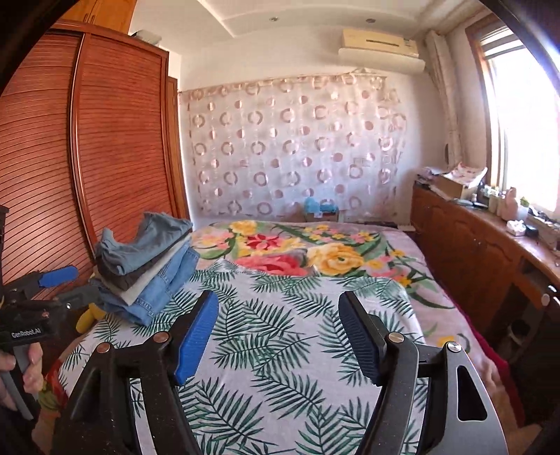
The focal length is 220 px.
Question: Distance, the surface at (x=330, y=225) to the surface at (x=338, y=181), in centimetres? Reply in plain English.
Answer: The 3D distance between the surface at (x=330, y=225) and the surface at (x=338, y=181) comes to 79.9 centimetres.

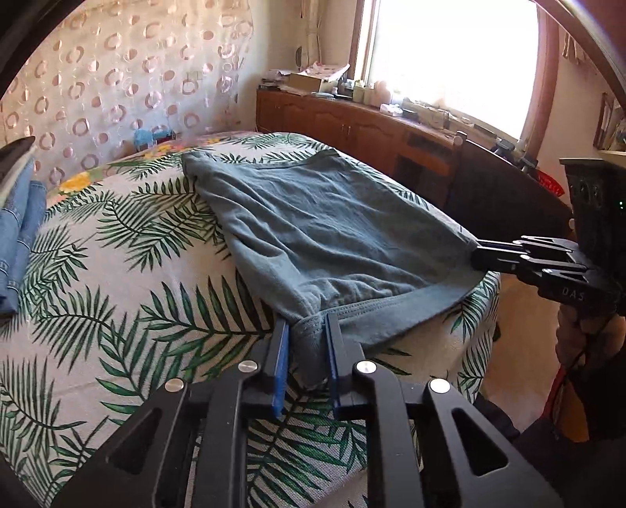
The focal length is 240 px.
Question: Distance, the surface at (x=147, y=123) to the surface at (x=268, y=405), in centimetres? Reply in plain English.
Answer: The 3D distance between the surface at (x=147, y=123) and the surface at (x=268, y=405) comes to 204.2 centimetres.

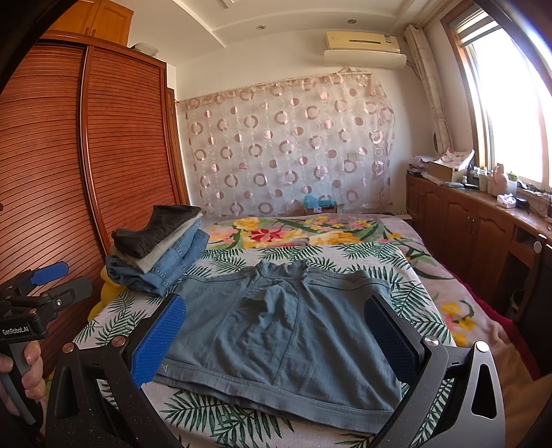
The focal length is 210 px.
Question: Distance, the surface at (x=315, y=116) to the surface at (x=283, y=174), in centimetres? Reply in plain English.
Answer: The 3D distance between the surface at (x=315, y=116) and the surface at (x=283, y=174) comes to 64.5 centimetres.

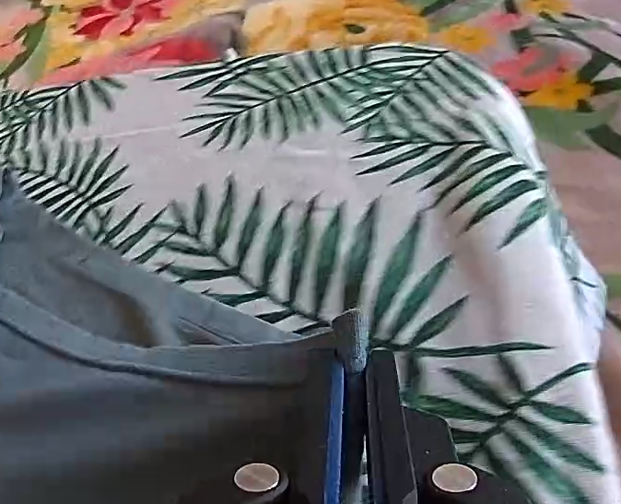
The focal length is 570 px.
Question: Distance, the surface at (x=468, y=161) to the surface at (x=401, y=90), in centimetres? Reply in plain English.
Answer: The 3D distance between the surface at (x=468, y=161) and the surface at (x=401, y=90) comes to 6.8 centimetres.

